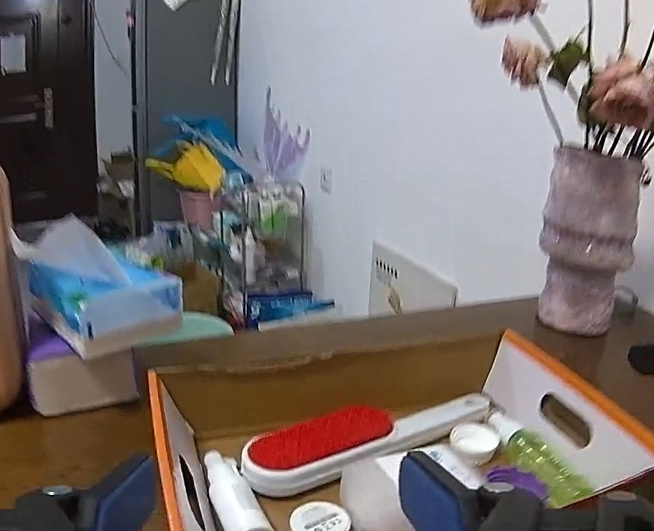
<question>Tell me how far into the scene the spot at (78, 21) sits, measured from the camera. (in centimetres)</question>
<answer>Around 391.1 cm</answer>
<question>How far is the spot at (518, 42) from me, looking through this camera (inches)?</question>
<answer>Around 25.2 in</answer>
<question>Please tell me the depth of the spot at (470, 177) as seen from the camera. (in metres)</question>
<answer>Around 1.267 m</answer>
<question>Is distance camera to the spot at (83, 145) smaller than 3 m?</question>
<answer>Nope</answer>
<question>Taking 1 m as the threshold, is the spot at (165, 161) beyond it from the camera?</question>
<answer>Yep</answer>
